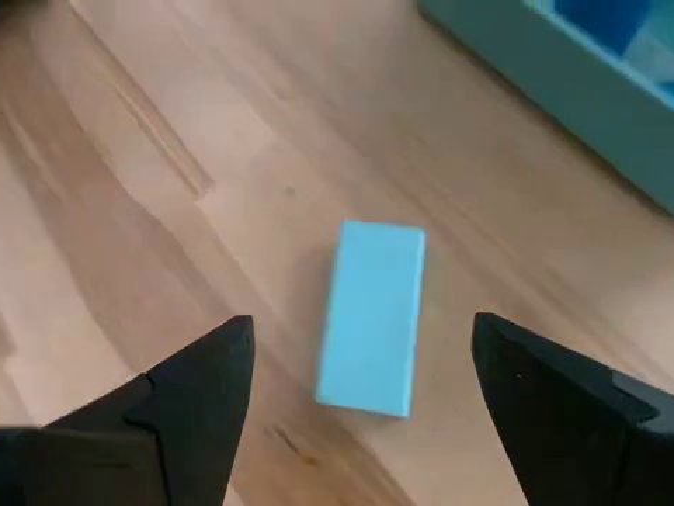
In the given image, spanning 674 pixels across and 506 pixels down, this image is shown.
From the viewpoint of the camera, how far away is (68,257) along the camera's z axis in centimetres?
18.2

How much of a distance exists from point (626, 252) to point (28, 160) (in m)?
0.247

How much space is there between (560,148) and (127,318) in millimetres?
178

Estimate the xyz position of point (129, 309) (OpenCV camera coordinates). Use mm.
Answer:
(-79, 22, 172)

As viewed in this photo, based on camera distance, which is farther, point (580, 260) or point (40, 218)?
point (40, 218)

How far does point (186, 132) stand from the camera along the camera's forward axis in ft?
0.644

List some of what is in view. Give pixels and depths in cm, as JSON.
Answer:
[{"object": "light teal bar block", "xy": [369, 316], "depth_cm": 14.7}]

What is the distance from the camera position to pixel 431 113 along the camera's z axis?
0.187 metres

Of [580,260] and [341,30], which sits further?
[341,30]

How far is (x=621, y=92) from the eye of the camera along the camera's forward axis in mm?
132

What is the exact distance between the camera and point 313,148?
0.614ft

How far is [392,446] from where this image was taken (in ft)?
0.482

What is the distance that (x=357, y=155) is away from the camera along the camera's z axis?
184mm

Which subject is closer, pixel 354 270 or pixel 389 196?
pixel 354 270

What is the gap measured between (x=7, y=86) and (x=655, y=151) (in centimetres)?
27.5

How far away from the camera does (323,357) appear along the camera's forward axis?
14.4cm

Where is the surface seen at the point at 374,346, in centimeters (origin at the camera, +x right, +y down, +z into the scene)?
(1.2, 2.9, 14.4)

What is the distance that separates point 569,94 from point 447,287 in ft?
0.251
